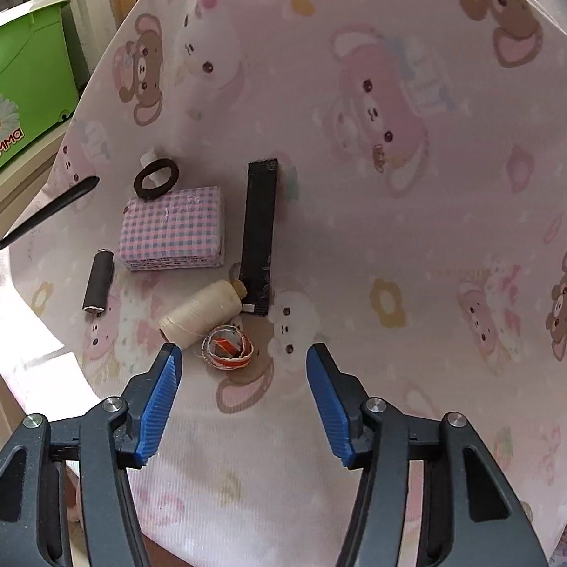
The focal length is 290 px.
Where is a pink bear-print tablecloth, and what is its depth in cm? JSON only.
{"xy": [408, 241], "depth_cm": 15.7}
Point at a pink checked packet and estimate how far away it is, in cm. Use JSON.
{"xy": [173, 234], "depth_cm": 18.2}
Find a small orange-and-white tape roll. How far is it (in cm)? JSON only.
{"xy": [229, 348], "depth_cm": 15.3}
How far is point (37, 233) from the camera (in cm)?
21.8
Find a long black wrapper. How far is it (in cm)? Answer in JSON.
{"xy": [259, 237], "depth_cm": 17.6}
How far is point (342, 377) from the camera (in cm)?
9.0
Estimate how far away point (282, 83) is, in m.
0.136
